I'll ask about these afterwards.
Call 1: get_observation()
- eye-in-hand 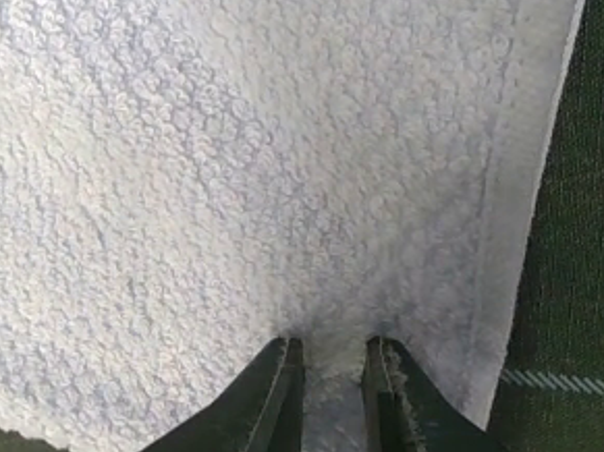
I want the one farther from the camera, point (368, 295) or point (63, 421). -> Point (63, 421).
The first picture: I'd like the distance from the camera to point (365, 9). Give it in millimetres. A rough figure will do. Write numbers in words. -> One hundred thirty-one millimetres.
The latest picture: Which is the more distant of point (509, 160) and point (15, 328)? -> Point (15, 328).
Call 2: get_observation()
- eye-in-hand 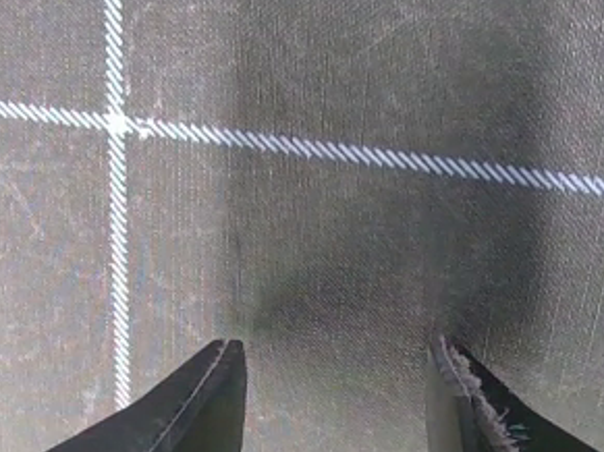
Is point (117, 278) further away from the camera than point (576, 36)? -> Yes.
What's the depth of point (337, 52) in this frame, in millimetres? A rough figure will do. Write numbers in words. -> One hundred thirty-five millimetres.
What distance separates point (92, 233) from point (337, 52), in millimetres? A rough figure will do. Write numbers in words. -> Fifty-nine millimetres.
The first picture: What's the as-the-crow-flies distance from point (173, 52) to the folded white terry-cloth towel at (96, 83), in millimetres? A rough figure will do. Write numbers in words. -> Sixteen millimetres.
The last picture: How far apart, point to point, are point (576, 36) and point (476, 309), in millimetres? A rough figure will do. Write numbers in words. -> Fifty millimetres.
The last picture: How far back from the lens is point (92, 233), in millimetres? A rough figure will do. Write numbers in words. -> One hundred fifty-seven millimetres.
